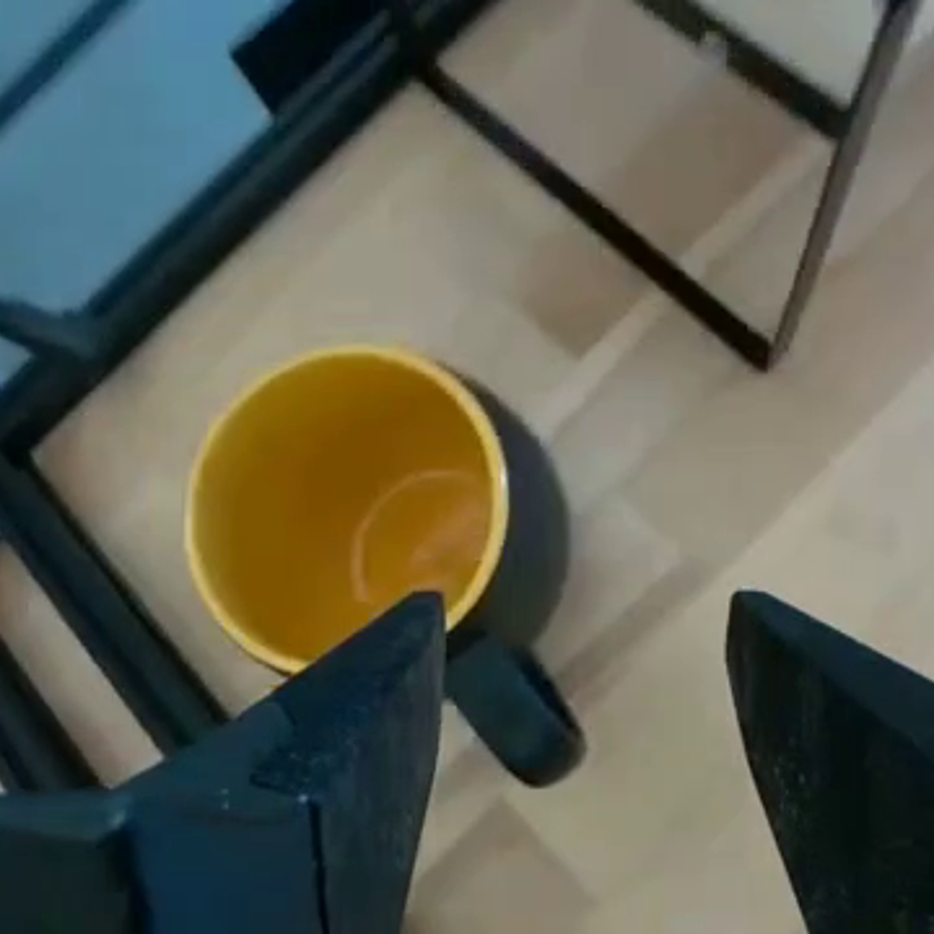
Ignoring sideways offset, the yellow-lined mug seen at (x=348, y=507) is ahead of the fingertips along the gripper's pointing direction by 173 mm.
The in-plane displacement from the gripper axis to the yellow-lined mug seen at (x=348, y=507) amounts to 65 mm to the left and 54 mm down.
